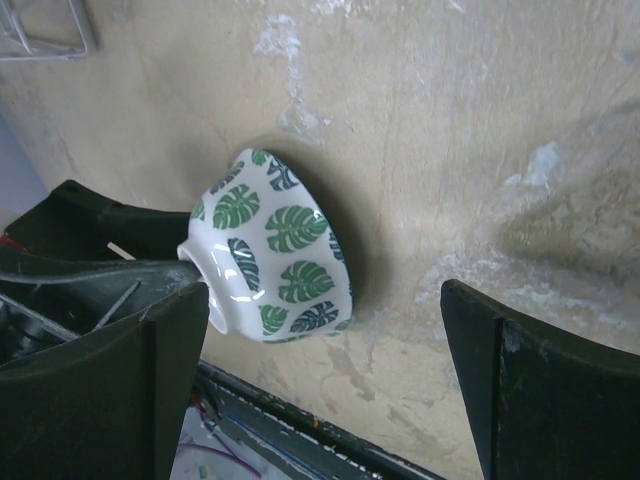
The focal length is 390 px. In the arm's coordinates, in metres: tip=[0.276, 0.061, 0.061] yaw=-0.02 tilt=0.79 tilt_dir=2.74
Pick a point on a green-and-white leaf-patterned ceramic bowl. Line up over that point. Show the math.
Green-and-white leaf-patterned ceramic bowl: pixel (263, 247)
Where the gripper would land: (403, 229)
Offset right in the image ≈ -0.045 m
Offset up in the image ≈ -0.007 m
Image right, in the arm's axes = (cos(yaw), sin(yaw)) = (cos(-0.02), sin(-0.02)) = (1.000, -0.020)
Image up, in the arm's axes = (-sin(yaw), cos(yaw)) = (0.020, 1.000)
Move = offset right × image right + offset up × image up = -0.045 × (1.000, -0.020) + (-0.007) × (0.020, 1.000) = (-0.045, -0.006) m
Goal = tip + move = (0.276, 0.061) + (-0.045, -0.006) = (0.231, 0.055) m
Distance to move = √((-0.045)² + (-0.006)²) = 0.045 m
Already lined up (within 0.02 m)? 0.045 ≥ 0.02, so no
